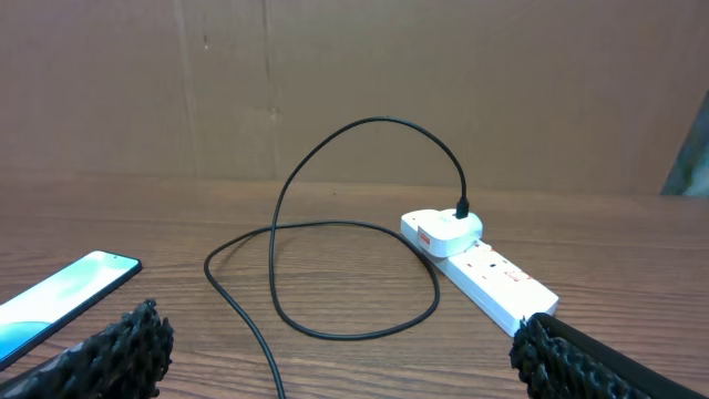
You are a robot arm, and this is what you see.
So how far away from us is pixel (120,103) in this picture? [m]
approximately 0.614 m
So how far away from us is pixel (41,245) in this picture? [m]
approximately 0.449 m
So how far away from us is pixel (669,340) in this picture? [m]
approximately 0.325 m
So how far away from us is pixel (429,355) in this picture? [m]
approximately 0.308 m
